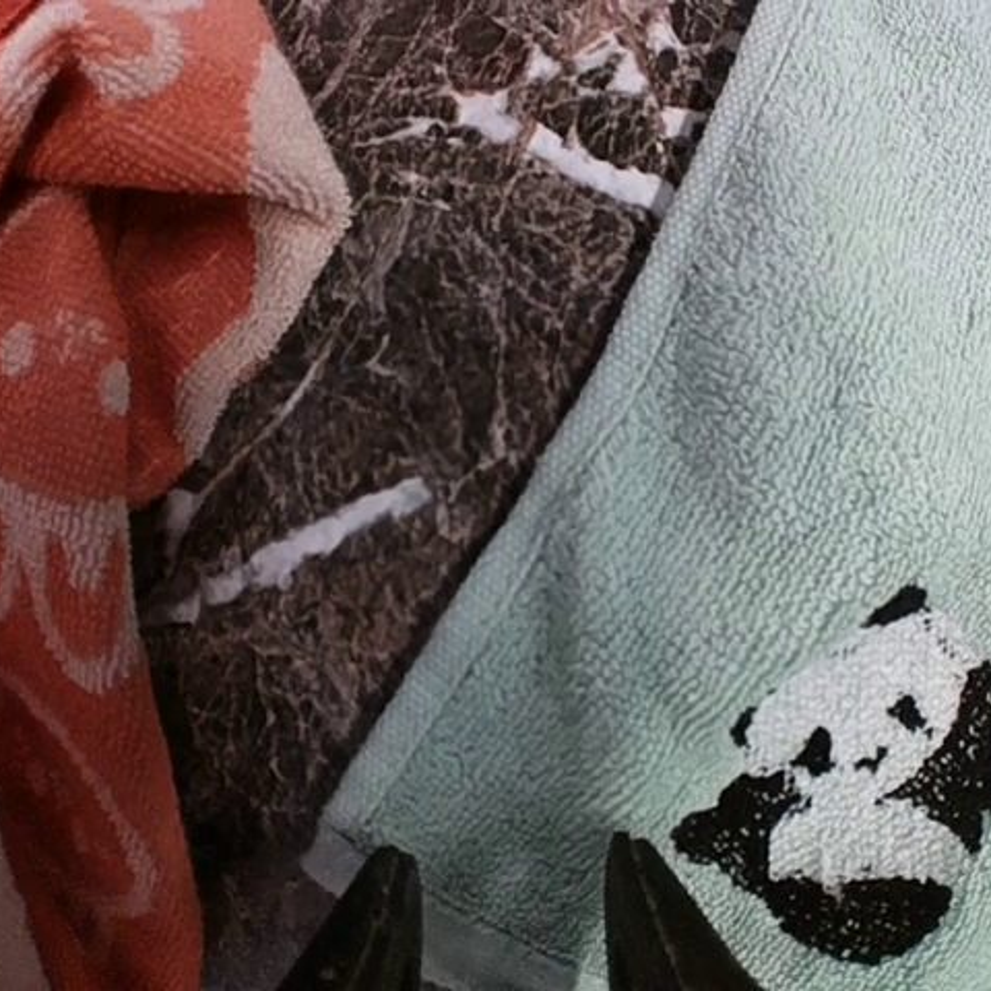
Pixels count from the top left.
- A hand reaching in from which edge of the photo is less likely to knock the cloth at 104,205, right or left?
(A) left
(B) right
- (B) right
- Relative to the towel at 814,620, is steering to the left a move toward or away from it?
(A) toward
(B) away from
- (B) away from
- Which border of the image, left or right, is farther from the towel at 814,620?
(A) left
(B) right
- (A) left
